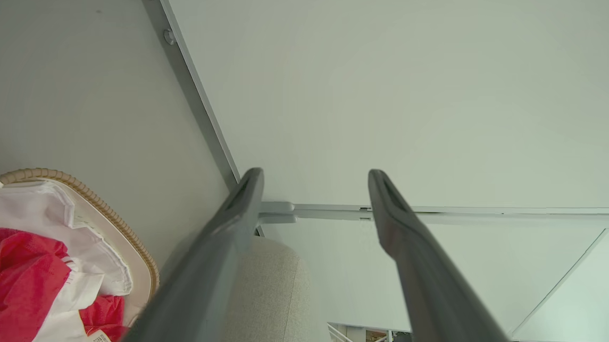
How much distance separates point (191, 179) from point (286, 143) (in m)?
0.309

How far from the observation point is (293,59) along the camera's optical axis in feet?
2.049

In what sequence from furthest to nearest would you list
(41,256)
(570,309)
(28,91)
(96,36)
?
1. (570,309)
2. (96,36)
3. (28,91)
4. (41,256)

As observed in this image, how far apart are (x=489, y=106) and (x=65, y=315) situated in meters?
0.924

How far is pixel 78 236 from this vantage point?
37.8 centimetres

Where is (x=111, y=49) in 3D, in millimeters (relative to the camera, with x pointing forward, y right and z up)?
(542, -409, 258)

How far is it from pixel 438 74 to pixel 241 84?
1.577 feet

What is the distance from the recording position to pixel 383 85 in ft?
2.057

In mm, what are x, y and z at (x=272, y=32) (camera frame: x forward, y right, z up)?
(595, -73, 317)

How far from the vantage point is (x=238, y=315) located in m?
0.535

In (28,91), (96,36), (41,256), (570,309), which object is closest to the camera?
(41,256)

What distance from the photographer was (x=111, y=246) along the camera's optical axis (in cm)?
41.6

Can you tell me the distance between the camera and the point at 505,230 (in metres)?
0.826

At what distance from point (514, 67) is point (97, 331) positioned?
37.17 inches

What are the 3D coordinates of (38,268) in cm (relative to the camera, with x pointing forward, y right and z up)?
(28.9, -32.0, -11.7)

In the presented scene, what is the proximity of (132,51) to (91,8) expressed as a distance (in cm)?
10.9

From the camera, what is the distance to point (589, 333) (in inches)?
43.88

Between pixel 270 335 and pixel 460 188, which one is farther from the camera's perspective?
pixel 460 188

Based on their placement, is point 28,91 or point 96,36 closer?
point 28,91

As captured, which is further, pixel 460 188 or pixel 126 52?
pixel 460 188

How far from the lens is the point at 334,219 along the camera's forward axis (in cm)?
94.4

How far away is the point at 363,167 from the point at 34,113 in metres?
0.726

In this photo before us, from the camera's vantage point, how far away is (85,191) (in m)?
0.333
